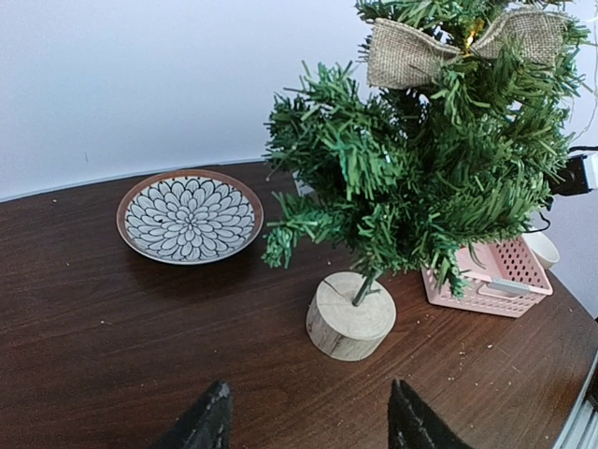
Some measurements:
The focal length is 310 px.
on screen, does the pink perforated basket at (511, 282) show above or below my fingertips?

Above

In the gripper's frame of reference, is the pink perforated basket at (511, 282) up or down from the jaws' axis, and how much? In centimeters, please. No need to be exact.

down: 13

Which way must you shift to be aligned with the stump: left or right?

right

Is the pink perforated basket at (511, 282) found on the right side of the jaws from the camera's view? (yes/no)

Yes

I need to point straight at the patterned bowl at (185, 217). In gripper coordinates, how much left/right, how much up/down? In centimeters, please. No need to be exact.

left: 18, down: 7

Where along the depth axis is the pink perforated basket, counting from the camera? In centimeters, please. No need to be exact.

38

